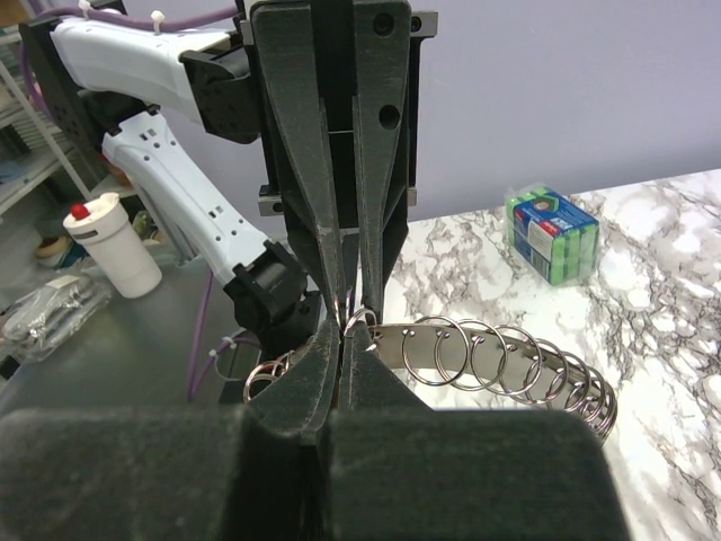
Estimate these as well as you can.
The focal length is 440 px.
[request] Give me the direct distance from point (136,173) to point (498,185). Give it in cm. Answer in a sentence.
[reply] A straight line from point (136,173) to point (498,185) would be 54.9 cm long.
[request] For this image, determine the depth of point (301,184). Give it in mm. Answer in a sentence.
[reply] Along the camera's viewing axis, point (301,184) is 165 mm out.
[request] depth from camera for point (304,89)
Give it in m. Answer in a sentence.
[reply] From where the picture was taken, point (304,89) is about 0.164 m away.
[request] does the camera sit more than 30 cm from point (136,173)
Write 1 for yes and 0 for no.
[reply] 1
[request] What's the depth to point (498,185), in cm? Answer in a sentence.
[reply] In this image, the depth of point (498,185) is roughly 74.8 cm.
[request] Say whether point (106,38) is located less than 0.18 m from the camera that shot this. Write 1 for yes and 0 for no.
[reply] 0
